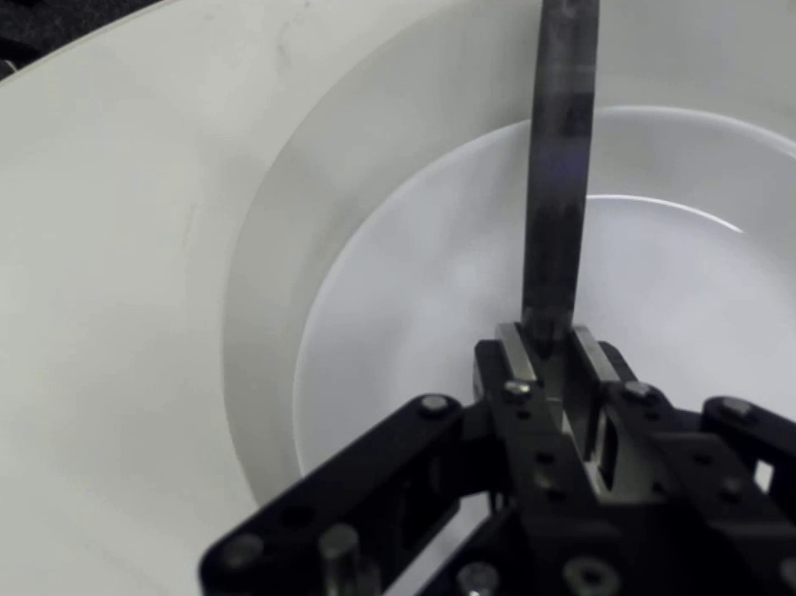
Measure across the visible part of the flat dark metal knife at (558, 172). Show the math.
Actual size ≈ 1.5 cm
Edge pixels: (528, 170), (588, 174)
Apparent size = √((588 - 528)² + (174 - 170)²) = 60 px
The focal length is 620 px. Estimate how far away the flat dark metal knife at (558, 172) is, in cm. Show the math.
Depth = focal length × actual size / apparent size = 620 × 1.5 / 60 = 15.5 cm
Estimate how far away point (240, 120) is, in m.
0.209
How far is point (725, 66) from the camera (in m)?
0.163
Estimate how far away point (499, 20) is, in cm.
17.2
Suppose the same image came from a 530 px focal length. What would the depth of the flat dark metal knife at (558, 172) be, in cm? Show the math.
Depth = focal length × actual size / apparent size = 530 × 1.5 / 60 = 13.2 cm
